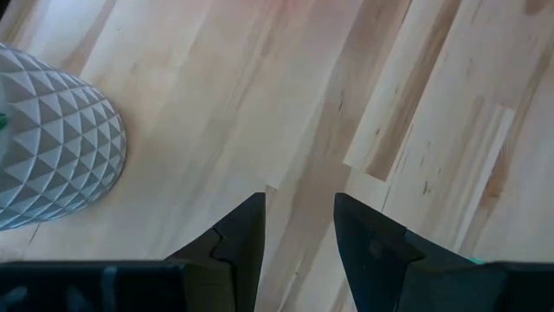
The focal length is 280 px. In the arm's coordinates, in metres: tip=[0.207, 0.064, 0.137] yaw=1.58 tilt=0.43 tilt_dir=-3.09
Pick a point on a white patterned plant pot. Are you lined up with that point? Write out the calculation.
White patterned plant pot: pixel (48, 138)
Where the gripper would land: (293, 192)
Error right in the picture ≈ -0.152 m
Error up in the picture ≈ 0.037 m
Picture right, in the arm's axes = (cos(yaw), sin(yaw)) = (cos(1.58), sin(1.58)) = (-0.009, 1.000)
Picture up, in the arm's axes = (-sin(yaw), cos(yaw)) = (-1.000, -0.009)
Move = error right · picture right + error up · picture up = -0.152 · (-0.009, 1.000) + 0.037 · (-1.000, -0.009) = (-0.036, -0.152) m
Target = tip + move = (0.207, 0.064) + (-0.036, -0.152) = (0.171, -0.088) m
Distance to move = √((-0.036)² + (-0.152)²) = 0.156 m
Lined up (within 0.02 m)? 0.156 ≥ 0.02, so no
